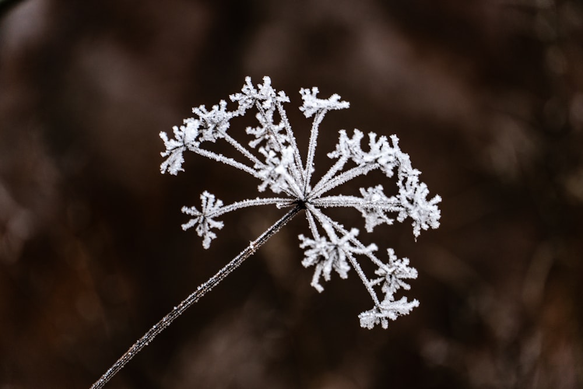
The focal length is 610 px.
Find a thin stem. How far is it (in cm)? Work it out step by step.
Position in the image: (312, 149)
Opposite edges: (304, 195), (319, 111)
Size in pixels = √((319 - 304)² + (195 - 111)²) = 85 px
Real size ≈ 1.7 cm
Depth = focal length · real size / size in pixels = 610 · 1.7 / 85 = 12.2 cm
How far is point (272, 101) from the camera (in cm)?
12.5
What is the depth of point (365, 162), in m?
0.120
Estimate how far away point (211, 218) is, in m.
0.123
